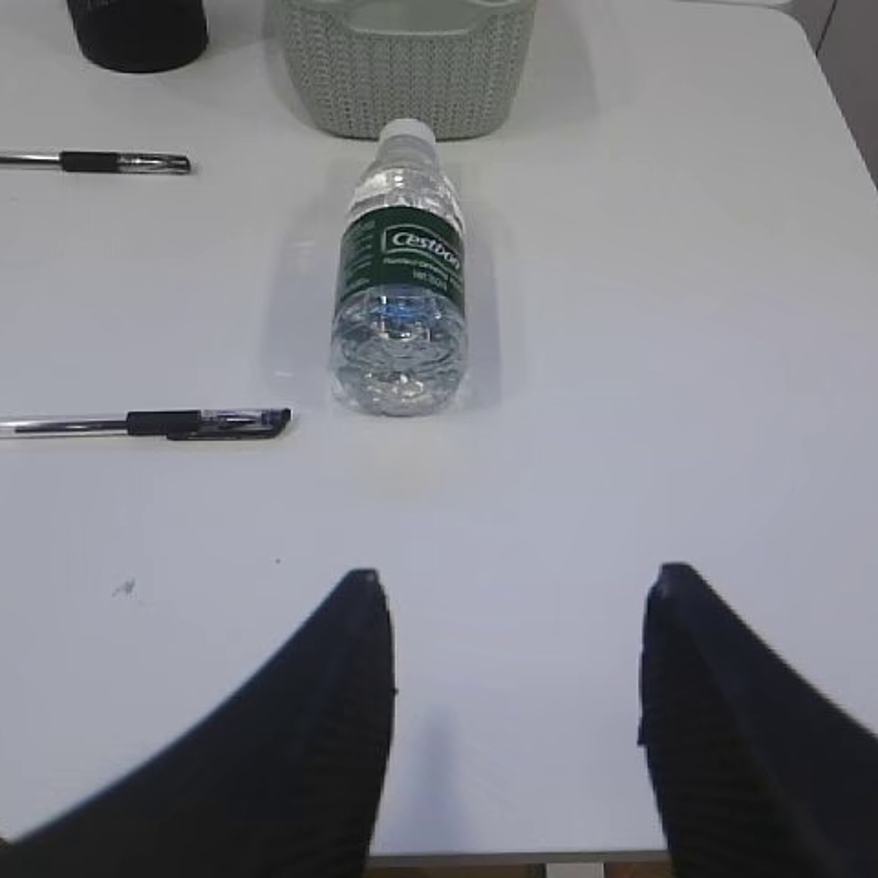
<question>For the fingers to point straight at the basket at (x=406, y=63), how much horizontal and vertical travel is needed? A rough figure will do.</question>
<answer>5 cm to the left; 4 cm up</answer>
<question>How far does the hand need to go straight ahead to be even with the basket? A rough figure will do.</question>
<answer>43 cm</answer>
